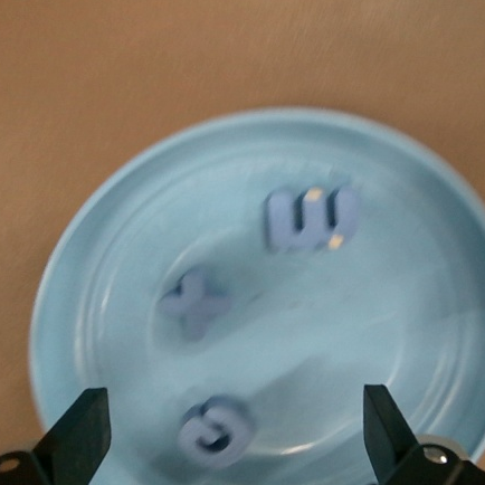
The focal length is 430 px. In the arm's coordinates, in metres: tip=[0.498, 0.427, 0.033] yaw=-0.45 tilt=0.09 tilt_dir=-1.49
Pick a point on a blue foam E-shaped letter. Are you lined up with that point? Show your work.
Blue foam E-shaped letter: at (313, 222)
Going straight down, the gripper lands at: (236, 356)
Offset right in the image ≈ 0.033 m
Offset up in the image ≈ 0.061 m
Image right, in the arm's axes = (cos(yaw), sin(yaw)) = (cos(-0.45), sin(-0.45)) = (0.900, -0.435)
Image up, in the arm's axes = (-sin(yaw), cos(yaw)) = (0.435, 0.900)
Move = offset right × image right + offset up × image up = 0.033 × (0.900, -0.435) + 0.061 × (0.435, 0.900) = (0.056, 0.041) m
Goal = tip + move = (0.498, 0.427) + (0.056, 0.041) = (0.554, 0.468) m
Length of the move = √(0.056² + 0.041²) = 0.069 m
Lined up (within 0.02 m)? 0.069 ≥ 0.02, so no
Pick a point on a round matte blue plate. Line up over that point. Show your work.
Round matte blue plate: at (410, 310)
Going straight down, the gripper lands at: (236, 356)
Offset right in the image ≈ 0.079 m
Offset up in the image ≈ 0.019 m
Image right, in the arm's axes = (cos(yaw), sin(yaw)) = (cos(-0.45), sin(-0.45)) = (0.900, -0.435)
Image up, in the arm's axes = (-sin(yaw), cos(yaw)) = (0.435, 0.900)
Move = offset right × image right + offset up × image up = 0.079 × (0.900, -0.435) + 0.019 × (0.435, 0.900) = (0.079, -0.017) m
Goal = tip + move = (0.498, 0.427) + (0.079, -0.017) = (0.577, 0.410) m
Length of the move = √(0.079² + (-0.017)²) = 0.081 m
Lined up to begin with (within 0.02 m)? 0.081 ≥ 0.02, so no
